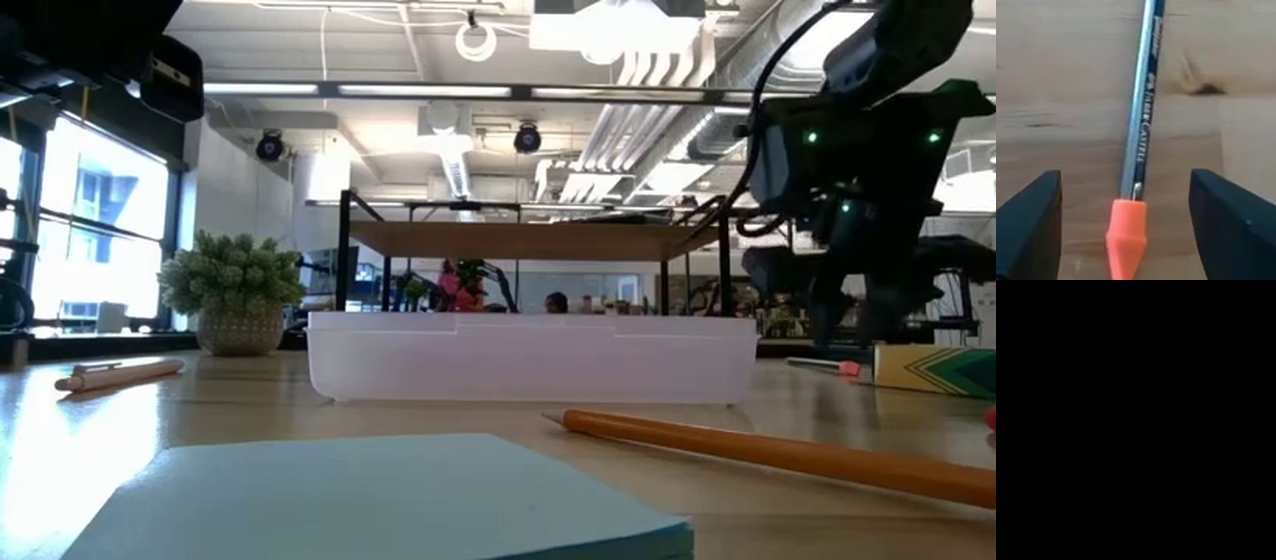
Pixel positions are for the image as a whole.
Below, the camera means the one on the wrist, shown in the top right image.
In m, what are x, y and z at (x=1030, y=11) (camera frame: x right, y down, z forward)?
(-0.036, -0.045, 0.142)

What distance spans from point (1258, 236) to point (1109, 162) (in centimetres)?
6.8

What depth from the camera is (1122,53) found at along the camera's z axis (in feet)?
0.474

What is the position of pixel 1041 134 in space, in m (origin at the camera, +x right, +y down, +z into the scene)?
(-0.031, -0.002, 0.135)

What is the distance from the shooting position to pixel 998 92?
0.444 ft

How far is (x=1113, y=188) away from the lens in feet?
0.444

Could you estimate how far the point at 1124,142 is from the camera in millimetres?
139

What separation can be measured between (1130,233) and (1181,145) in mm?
34

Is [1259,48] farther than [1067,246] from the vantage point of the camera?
Yes

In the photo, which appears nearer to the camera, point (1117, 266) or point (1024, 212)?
point (1024, 212)

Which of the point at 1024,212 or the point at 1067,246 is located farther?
the point at 1067,246

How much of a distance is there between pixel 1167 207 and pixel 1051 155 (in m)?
0.040

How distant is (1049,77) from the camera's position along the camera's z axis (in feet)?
0.456

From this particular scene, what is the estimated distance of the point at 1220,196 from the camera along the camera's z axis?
91 millimetres

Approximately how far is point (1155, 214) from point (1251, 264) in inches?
2.32

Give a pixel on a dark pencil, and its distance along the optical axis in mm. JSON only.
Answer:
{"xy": [1147, 87], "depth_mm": 142}

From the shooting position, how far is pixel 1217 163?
0.467ft

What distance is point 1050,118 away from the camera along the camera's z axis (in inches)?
5.37
